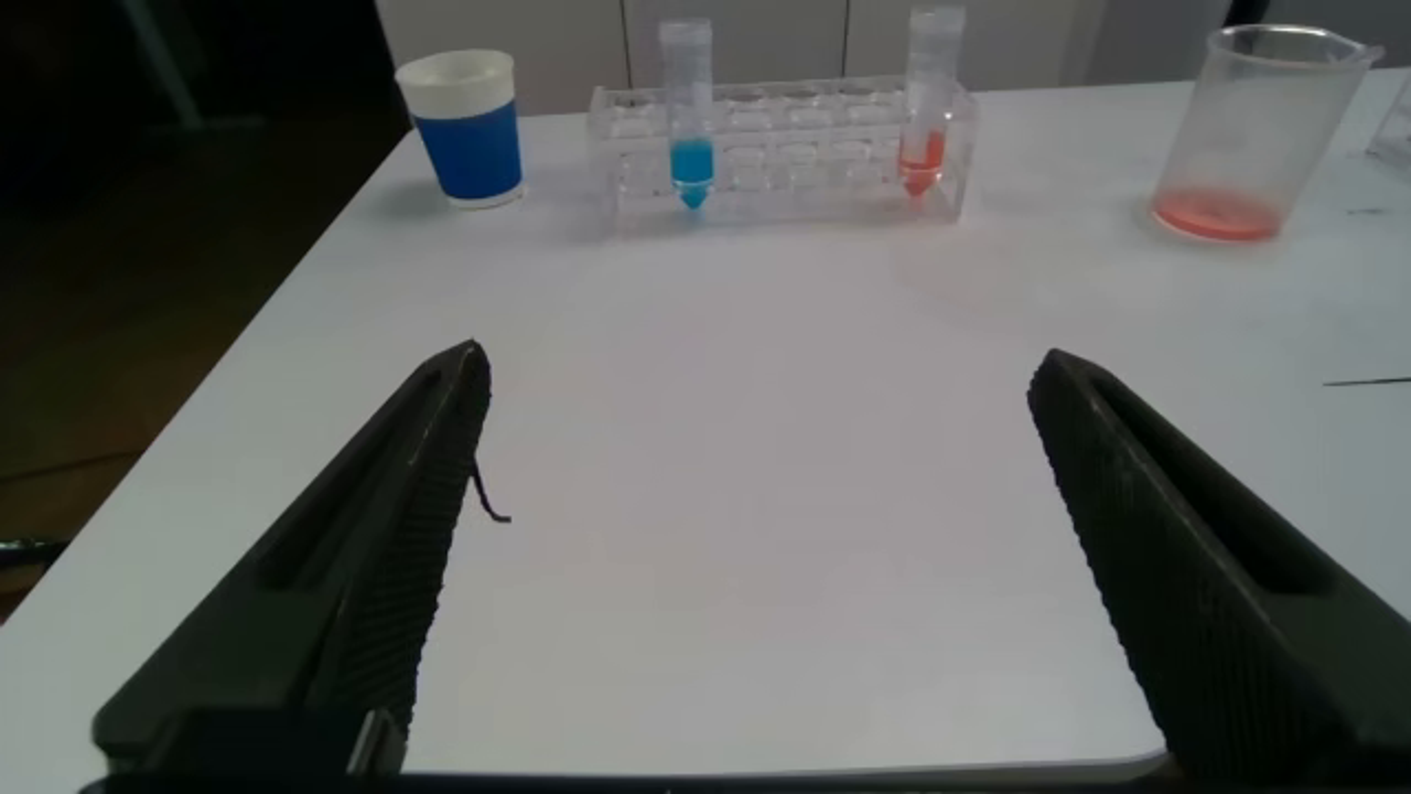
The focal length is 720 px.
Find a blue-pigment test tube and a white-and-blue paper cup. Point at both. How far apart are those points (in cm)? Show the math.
Blue-pigment test tube: at (684, 31), depth ≈ 41.3 cm
White-and-blue paper cup: at (457, 84), depth ≈ 45.0 cm
Offset across the image ≈ 14.5 cm
Depth offset = 45.0 − 41.3 = 3.7 cm
Total distance = √(offset across the image² + depth offset²) = √(14.5² + 3.7²) = 15.0 cm
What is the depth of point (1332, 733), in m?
0.06
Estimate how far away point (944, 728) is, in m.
0.22
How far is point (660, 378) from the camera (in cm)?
35.8
